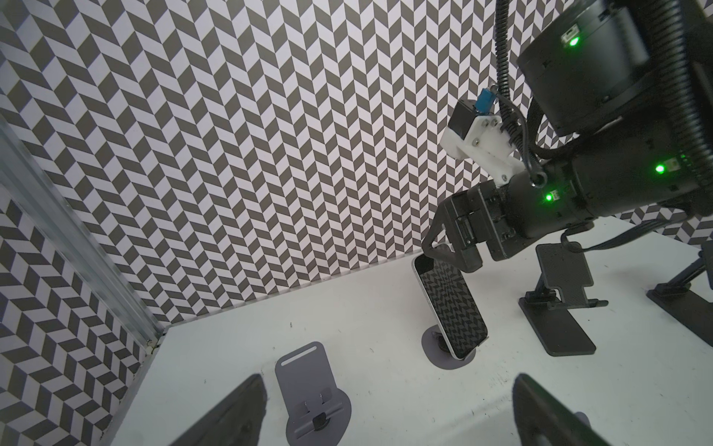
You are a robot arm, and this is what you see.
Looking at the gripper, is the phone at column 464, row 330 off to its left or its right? right
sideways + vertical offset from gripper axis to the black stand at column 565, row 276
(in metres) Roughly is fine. right: 0.27m, down: 0.12m
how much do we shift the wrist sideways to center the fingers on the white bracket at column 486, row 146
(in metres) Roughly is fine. right: 0.10m
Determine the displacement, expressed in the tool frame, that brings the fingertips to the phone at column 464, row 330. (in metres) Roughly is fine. right: 0.12m, down: 0.18m, forward: 0.20m
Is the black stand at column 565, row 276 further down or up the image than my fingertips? up
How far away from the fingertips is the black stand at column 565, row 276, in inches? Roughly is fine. 15in
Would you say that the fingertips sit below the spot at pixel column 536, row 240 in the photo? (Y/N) Y
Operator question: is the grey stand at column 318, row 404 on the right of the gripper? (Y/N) N
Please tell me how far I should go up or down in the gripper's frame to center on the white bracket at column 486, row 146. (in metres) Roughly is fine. up: 0.06m
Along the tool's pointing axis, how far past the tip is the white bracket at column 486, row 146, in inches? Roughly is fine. 7in
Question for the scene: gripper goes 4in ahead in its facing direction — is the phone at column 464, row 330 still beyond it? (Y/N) Y
